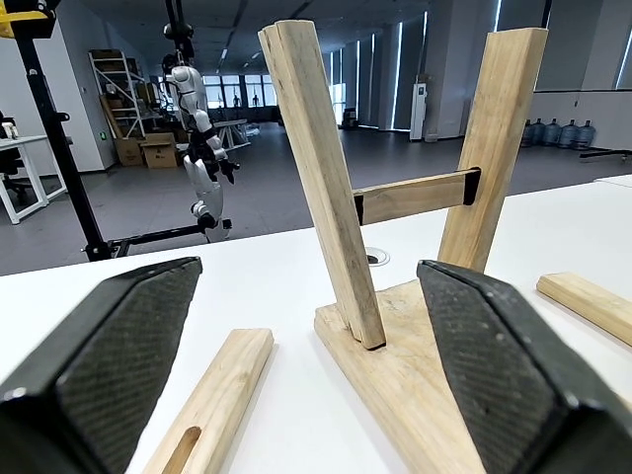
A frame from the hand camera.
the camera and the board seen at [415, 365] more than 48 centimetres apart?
nope
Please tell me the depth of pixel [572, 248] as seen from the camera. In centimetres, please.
Maybe 43 centimetres.
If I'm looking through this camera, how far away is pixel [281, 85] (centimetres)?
Roughly 17 centimetres from the viewpoint.
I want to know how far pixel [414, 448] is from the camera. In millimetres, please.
170 millimetres.
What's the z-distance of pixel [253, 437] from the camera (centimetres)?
It's roughly 20 centimetres from the lens.
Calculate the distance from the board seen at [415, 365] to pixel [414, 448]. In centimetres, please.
Straight line: 6 centimetres.
